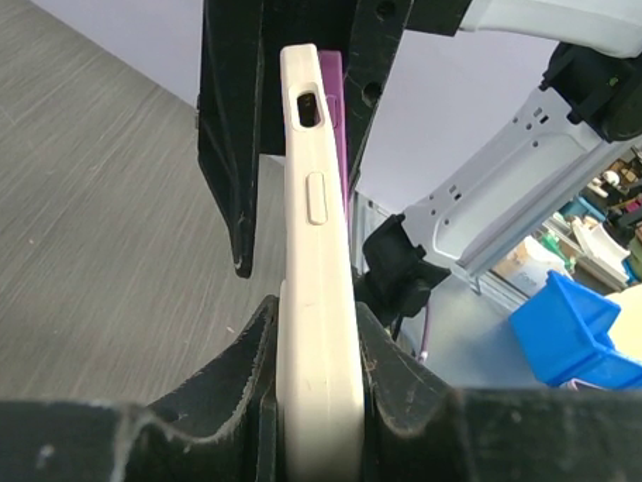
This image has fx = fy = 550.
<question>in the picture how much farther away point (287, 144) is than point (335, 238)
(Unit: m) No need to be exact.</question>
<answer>about 0.02 meters</answer>
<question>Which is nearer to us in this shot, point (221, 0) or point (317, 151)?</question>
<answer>point (317, 151)</answer>
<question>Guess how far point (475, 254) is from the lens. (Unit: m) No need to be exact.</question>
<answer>about 0.92 meters</answer>
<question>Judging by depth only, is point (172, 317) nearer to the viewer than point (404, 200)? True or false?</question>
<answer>true</answer>
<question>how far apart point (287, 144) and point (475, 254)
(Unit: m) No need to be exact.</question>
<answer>about 0.84 meters</answer>
